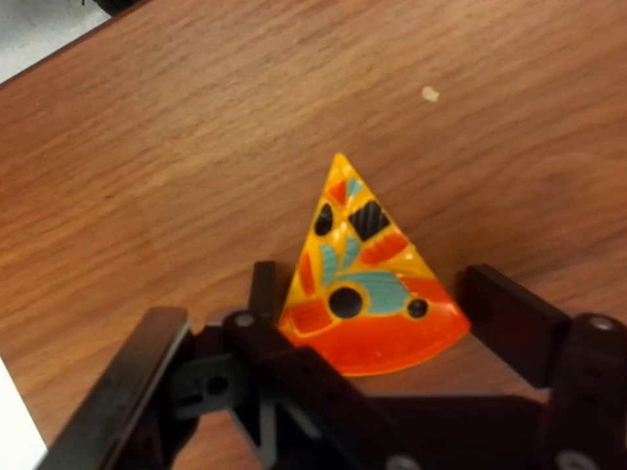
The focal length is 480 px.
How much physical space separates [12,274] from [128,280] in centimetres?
4.8

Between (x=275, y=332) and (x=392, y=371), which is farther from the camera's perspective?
(x=392, y=371)

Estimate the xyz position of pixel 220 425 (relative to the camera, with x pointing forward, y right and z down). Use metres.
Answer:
(0.181, -0.036, 0.073)

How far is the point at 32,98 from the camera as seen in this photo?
0.580 feet

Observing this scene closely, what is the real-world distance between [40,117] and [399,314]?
150 millimetres

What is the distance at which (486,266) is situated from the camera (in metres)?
0.161

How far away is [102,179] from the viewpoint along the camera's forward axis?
0.580ft

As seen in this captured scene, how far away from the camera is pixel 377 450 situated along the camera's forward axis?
72mm

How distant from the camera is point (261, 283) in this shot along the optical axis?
0.143m

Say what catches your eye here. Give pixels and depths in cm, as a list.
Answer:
- fake pizza slice (371, 287): 16.2 cm

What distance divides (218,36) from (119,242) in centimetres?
8.4

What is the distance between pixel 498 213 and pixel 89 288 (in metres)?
0.152

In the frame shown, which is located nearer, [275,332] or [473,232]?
[275,332]

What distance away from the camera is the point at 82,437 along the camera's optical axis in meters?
0.080

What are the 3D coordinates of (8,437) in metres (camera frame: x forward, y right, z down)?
(1.055, -0.692, 0.458)

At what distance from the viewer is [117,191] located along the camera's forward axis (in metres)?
0.177

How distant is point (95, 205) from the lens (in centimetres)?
17.8
